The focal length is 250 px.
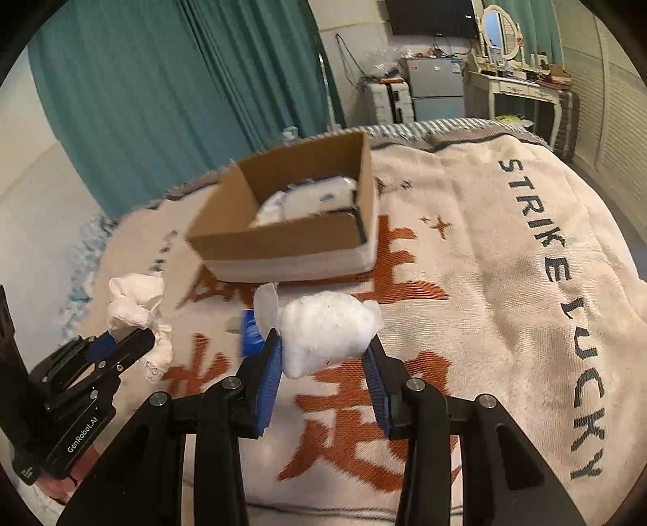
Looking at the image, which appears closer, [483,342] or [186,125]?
[483,342]

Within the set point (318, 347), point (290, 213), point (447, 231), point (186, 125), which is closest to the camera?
point (318, 347)

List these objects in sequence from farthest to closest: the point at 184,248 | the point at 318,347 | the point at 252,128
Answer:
the point at 252,128 > the point at 184,248 > the point at 318,347

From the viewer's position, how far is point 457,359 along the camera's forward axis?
7.20 inches

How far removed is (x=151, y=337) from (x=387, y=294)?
9.03 inches

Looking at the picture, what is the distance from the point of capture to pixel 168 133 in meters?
1.096

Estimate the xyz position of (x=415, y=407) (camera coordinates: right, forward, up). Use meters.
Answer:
(0.028, 0.064, -0.041)

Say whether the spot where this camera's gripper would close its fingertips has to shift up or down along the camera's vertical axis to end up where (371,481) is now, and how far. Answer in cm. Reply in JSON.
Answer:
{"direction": "down", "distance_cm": 13.5}

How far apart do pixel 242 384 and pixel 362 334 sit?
0.183 ft

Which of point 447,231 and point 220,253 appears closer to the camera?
point 220,253

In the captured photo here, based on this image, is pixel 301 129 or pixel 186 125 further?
pixel 301 129

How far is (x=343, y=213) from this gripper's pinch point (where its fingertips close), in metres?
0.121

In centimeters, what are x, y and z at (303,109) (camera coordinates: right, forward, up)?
(-17.0, 180.3, 138.8)

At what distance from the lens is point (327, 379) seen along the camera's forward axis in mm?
220

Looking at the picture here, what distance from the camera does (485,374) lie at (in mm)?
166

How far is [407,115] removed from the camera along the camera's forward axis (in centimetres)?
139.0

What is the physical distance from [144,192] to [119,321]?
1240mm

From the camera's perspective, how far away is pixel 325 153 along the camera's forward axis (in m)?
0.345

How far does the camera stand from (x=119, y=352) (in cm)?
11.4

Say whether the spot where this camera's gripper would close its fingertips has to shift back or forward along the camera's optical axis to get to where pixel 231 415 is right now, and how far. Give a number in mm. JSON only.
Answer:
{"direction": "back", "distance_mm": 67}

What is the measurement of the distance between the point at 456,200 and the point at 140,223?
0.777 metres

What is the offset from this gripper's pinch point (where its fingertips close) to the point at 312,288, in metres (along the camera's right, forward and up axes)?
(-0.014, 0.175, 0.016)

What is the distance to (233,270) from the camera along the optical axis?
0.975ft

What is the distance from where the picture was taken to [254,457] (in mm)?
185

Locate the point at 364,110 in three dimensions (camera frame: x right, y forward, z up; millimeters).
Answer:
(343, 1731, 1331)

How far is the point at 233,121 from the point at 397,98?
1375mm

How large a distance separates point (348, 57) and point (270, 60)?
0.635m
